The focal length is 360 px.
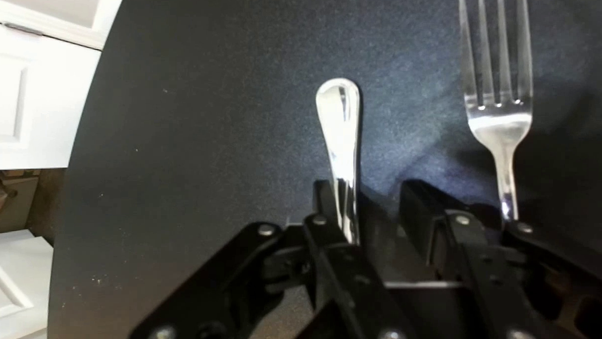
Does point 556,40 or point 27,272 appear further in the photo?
point 27,272

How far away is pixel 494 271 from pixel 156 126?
22.0cm

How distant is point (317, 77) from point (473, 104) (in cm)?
7.7

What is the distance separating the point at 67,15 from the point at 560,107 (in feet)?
4.78

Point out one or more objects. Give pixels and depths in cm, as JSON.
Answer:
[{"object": "knife", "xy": [344, 154], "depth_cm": 18.3}, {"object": "fork", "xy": [501, 124], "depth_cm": 15.2}]

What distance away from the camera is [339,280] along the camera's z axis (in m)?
0.09

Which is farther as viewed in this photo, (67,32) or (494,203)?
(67,32)

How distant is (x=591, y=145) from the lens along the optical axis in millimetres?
141

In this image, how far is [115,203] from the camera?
26.8 cm

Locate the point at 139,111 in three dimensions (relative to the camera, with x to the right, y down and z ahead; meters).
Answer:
(-0.112, -0.040, 0.253)

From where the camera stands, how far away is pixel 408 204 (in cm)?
15.4

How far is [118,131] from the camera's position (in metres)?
0.26

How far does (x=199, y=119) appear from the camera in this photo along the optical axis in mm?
229

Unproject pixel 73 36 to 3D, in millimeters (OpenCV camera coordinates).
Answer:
(-776, -452, 1254)

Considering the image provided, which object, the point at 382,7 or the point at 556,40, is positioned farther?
the point at 382,7

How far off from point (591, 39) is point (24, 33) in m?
1.44

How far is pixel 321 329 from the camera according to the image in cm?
8.2

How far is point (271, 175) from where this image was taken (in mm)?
207
